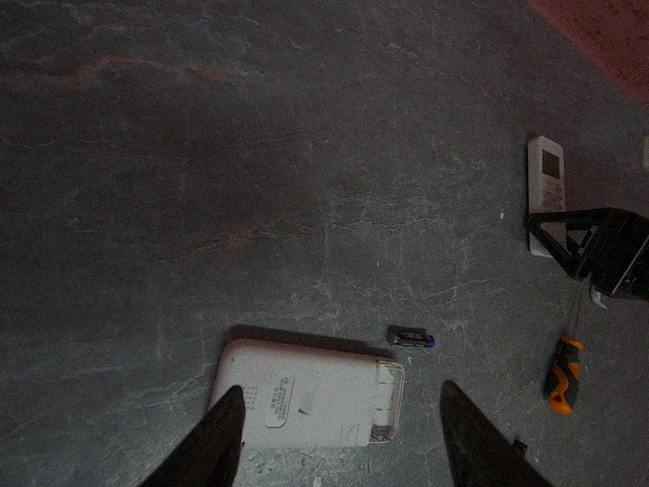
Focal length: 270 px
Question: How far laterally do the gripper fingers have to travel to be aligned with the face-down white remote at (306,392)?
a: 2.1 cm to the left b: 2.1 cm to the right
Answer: a

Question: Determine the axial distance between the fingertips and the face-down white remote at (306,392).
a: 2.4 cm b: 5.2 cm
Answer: b

